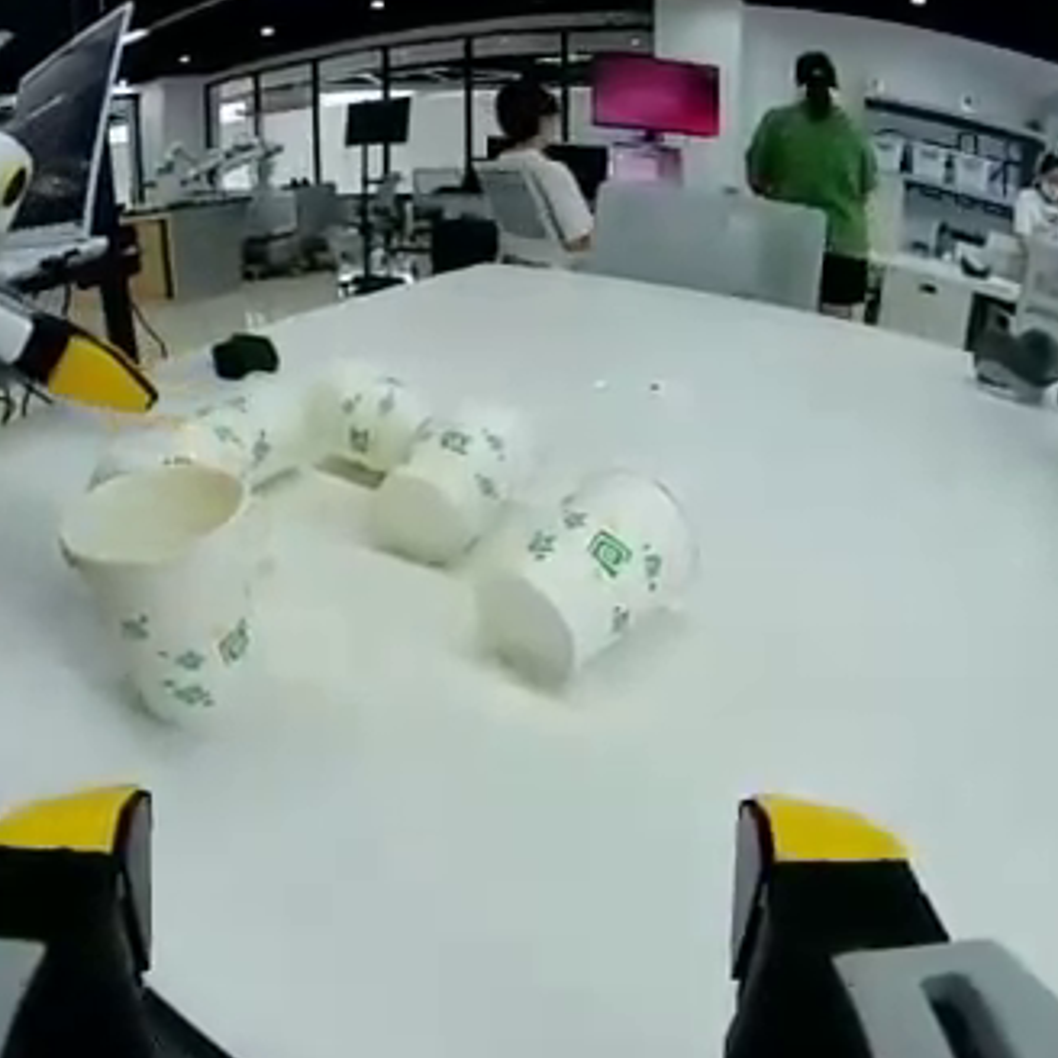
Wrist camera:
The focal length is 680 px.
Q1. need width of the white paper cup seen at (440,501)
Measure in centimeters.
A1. 5.3 centimeters

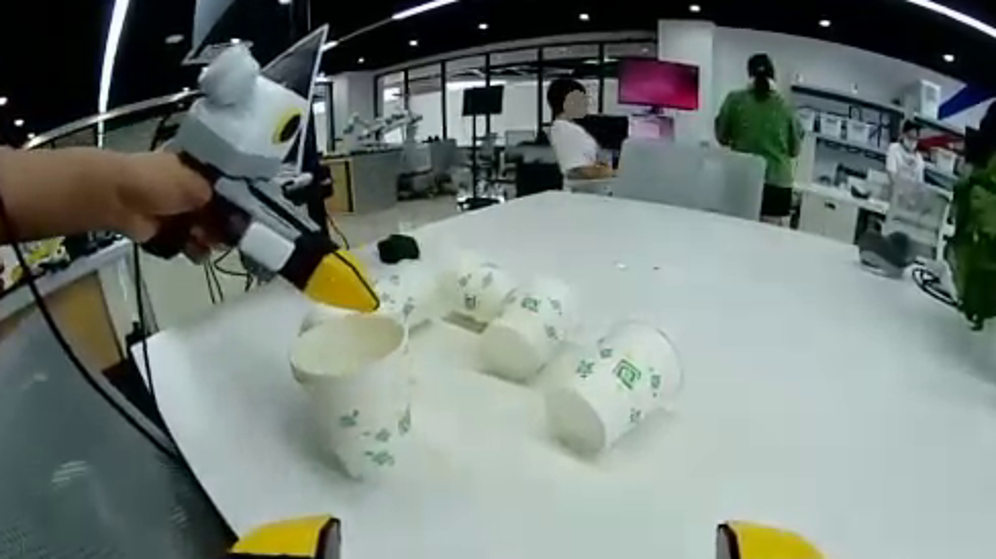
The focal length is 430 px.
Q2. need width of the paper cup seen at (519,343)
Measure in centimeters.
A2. 5.3 centimeters

